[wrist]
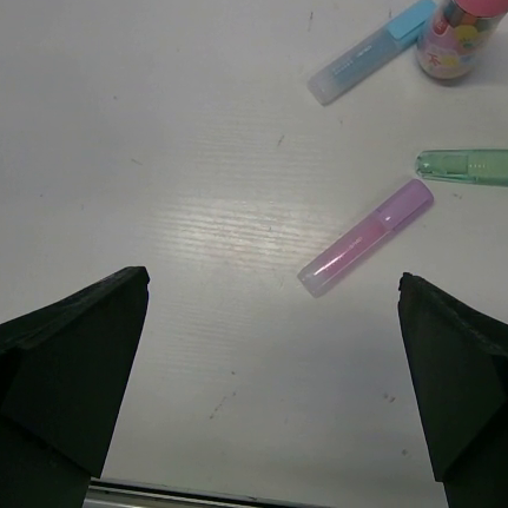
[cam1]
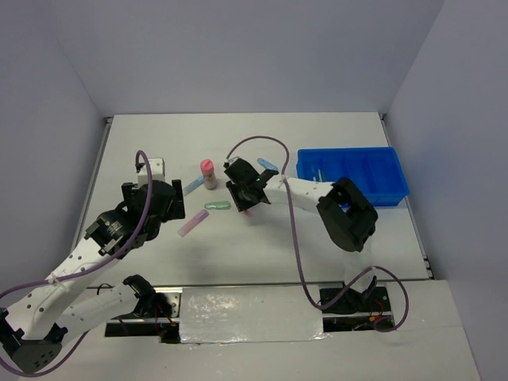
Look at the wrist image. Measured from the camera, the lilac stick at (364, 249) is 344 mm away.
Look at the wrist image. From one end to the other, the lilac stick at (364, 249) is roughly 117 mm.
